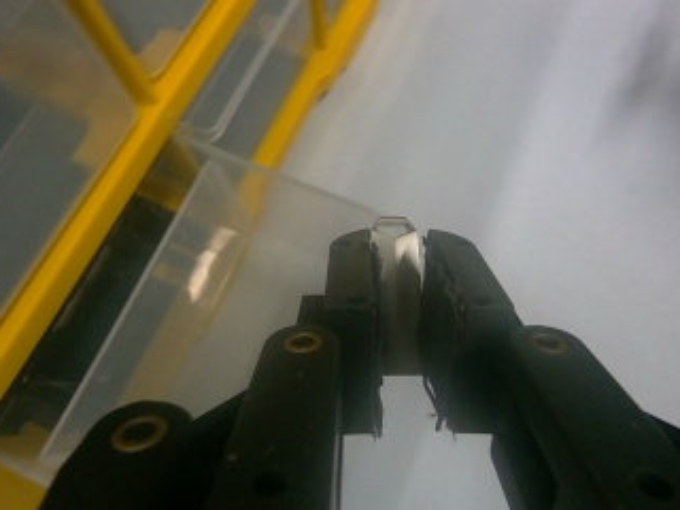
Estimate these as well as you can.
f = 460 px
Say which is nearer to the lens: the spot at pixel column 332, row 215 or the drawer located at column 224, row 264.
The spot at pixel column 332, row 215

distance from the spot at pixel column 534, row 77 to the spot at pixel column 530, row 396? (in cm)
28.9 cm

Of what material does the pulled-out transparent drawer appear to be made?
Clear plastic

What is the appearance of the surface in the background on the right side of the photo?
Plain, pale and whitish-grey

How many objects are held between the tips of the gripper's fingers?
One

What is the direct line distance between the spot at pixel column 117, row 64 and the drawer located at column 224, row 264? (in cm)
11.4 cm

